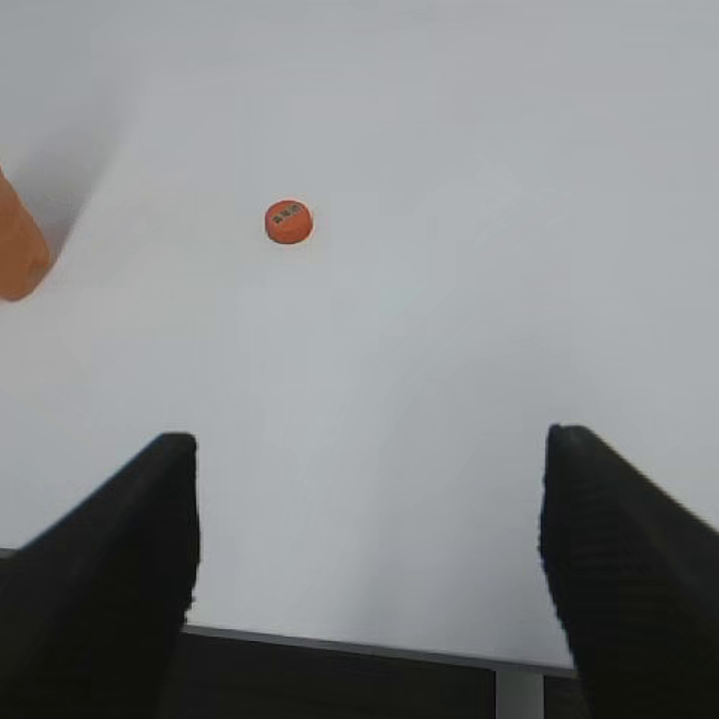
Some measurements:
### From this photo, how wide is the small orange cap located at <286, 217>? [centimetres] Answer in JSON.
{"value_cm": 2.8}

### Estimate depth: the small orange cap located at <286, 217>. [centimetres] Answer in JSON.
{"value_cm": 45.5}

